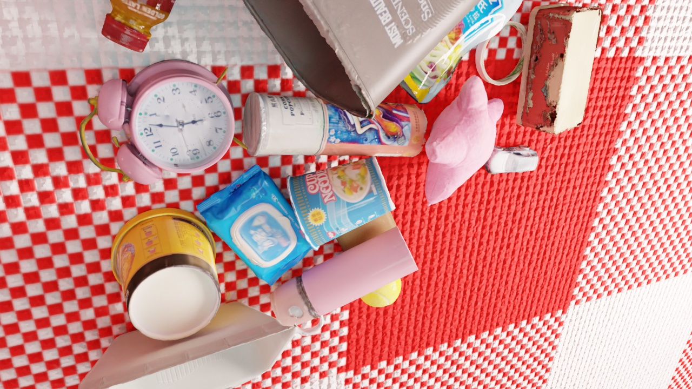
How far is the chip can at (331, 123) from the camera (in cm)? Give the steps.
Edges: (242, 123), (426, 123)
Physical size across the line of sight ≈ 22.1 cm
Apparent size = 426 - 242 = 184 px
Focal length ≈ 500 px
Distance from the camera = focal length × physical size / apparent size = 500 × 22.1 / 184 = 60.1 cm
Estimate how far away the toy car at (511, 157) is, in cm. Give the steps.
Edges: (484, 164), (538, 161)
Physical size across the line of sight ≈ 8.2 cm
Apparent size = √((538 - 484)² + (164 - 161)²) = 54 px
Distance from the camera = focal length × physical size / apparent size = 500 × 8.2 / 54 = 75.9 cm
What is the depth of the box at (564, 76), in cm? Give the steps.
Edges: (567, 4), (546, 132)
Physical size across the line of sight ≈ 17.9 cm
Apparent size = √((567 - 546)² + (132 - 4)²) = 130 px
Distance from the camera = focal length × physical size / apparent size = 500 × 17.9 / 130 = 68.8 cm
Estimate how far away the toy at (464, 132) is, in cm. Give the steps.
Edges: (502, 100), (426, 198)
Physical size across the line of sight ≈ 16.4 cm
Apparent size = √((502 - 426)² + (198 - 100)²) = 124 px
Distance from the camera = focal length × physical size / apparent size = 500 × 16.4 / 124 = 66.1 cm
